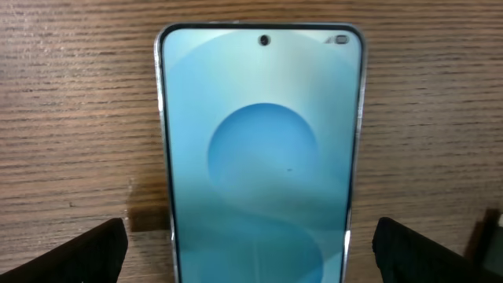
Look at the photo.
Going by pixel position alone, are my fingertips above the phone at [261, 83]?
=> no
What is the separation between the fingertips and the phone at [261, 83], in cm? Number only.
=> 5.5
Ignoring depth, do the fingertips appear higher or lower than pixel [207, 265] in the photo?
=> higher
